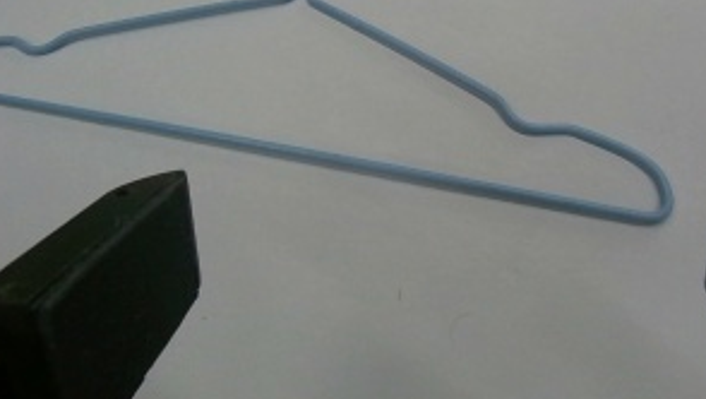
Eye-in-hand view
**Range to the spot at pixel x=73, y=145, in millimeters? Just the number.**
272

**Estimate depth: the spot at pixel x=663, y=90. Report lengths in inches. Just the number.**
9.2

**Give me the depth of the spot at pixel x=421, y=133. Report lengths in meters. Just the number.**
0.243

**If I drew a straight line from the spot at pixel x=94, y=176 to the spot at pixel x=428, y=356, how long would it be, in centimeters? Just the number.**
17.9

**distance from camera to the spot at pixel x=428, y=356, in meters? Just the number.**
0.197

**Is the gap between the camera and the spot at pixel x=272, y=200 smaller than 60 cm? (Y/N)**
Y

